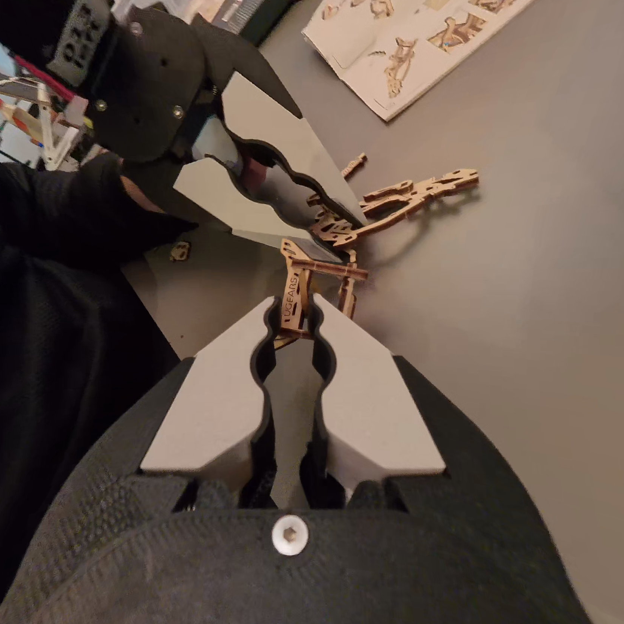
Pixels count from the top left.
> Can you tell how far the spot at pixel (558, 117) is from the camera? [cm] Return JSON.
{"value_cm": 15.8}
> In this picture, how far from the camera is the spot at pixel (601, 488)? [cm] Return JSON.
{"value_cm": 10.1}
> What's the depth to the spot at pixel (311, 182)? [cm] Return JSON.
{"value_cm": 16.3}
> Estimate the distance from the camera to the spot at pixel (597, 119). [cm] Return JSON.
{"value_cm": 14.8}
